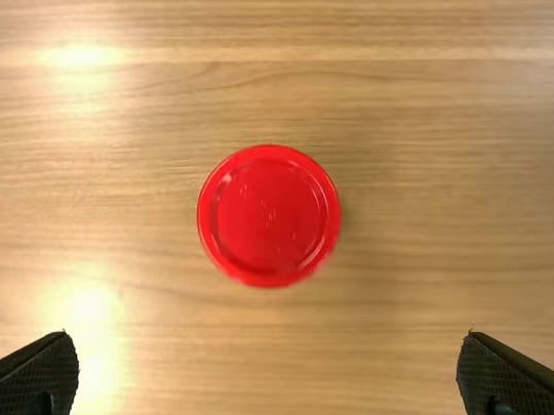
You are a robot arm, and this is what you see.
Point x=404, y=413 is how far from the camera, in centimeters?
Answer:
Approximately 28.0 centimeters
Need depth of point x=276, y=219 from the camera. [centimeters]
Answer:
Approximately 17.0 centimeters
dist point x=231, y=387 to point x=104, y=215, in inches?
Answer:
Approximately 6.0 inches
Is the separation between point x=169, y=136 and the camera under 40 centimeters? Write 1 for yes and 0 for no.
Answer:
1
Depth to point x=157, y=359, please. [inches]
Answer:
Approximately 11.0 inches
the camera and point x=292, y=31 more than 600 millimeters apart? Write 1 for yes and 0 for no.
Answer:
0
